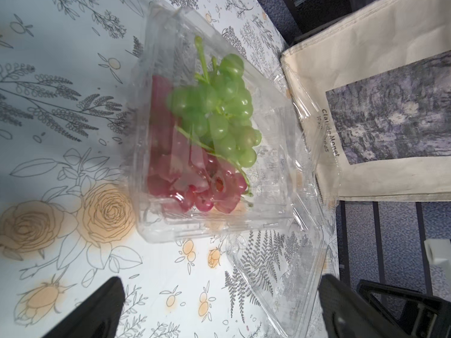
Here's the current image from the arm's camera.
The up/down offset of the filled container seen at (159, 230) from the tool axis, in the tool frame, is 0.031 metres down.
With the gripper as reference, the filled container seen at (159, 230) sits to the left.
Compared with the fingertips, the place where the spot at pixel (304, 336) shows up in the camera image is lower.
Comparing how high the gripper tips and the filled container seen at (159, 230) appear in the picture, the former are lower.
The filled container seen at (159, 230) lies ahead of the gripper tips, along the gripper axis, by 0.066 metres.
